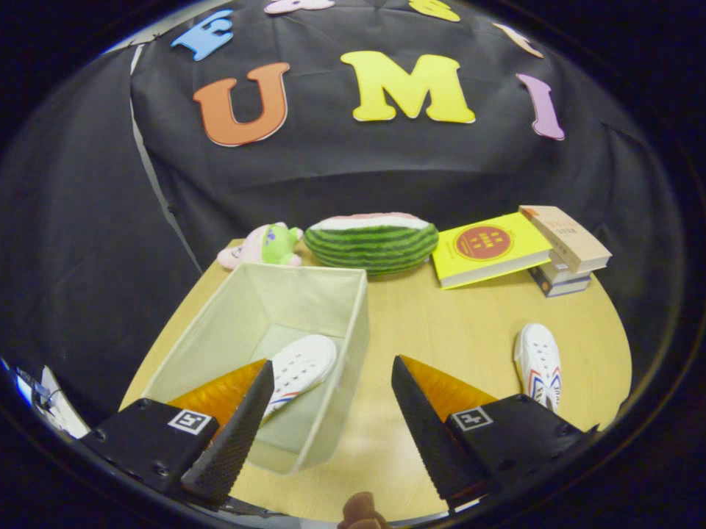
**Question:** Depth estimate for the point at (260,285), please. In m, please. Round it.
**Answer:** Approximately 0.34 meters.

**Question:** What is the distance between the camera and the point at (316,367), in m? Round it.
**Answer:** Approximately 0.28 meters.

**Question:** What is the distance between the camera and the point at (198,192), in m? Round it.
**Answer:** Approximately 0.69 meters.

**Question:** From where this photo was taken, how far away is the point at (412,378), in m? Round it.
**Answer:** Approximately 0.12 meters.

**Question:** I'm trying to tell which is farther from the camera, the point at (284,339) or the point at (206,402).
**Answer:** The point at (284,339).

**Question:** What is the distance between the camera and the point at (443,363), in m? Round it.
**Answer:** Approximately 0.33 meters.

